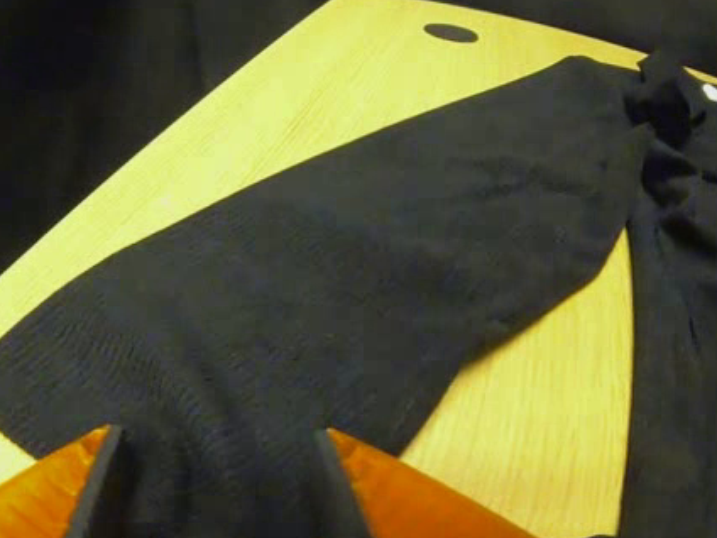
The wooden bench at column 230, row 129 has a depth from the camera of 10 inches.
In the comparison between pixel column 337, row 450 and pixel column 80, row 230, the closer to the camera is pixel column 337, row 450.
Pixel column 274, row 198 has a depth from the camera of 8 inches.
